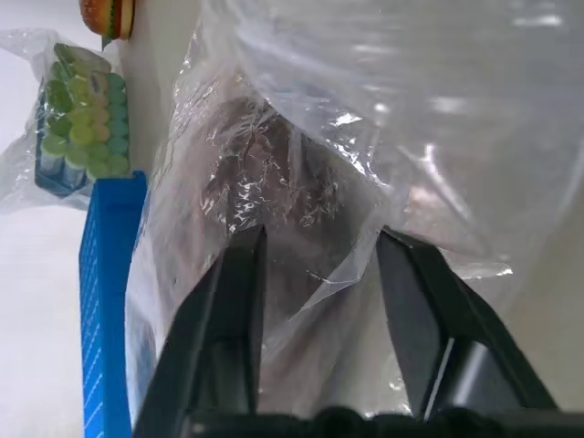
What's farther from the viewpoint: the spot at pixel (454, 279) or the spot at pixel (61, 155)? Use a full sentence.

Of the spot at pixel (454, 279) and the spot at pixel (61, 155), the more remote from the camera is the spot at pixel (61, 155).

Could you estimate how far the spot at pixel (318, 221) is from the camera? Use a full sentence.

The estimated depth of the spot at pixel (318, 221) from the camera is 12.4 centimetres.

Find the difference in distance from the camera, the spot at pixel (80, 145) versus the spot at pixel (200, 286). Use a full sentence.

Relative to the camera, the spot at pixel (80, 145) is deeper than the spot at pixel (200, 286) by 41.8 centimetres.

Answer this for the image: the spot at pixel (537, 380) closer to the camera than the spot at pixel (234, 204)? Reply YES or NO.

YES

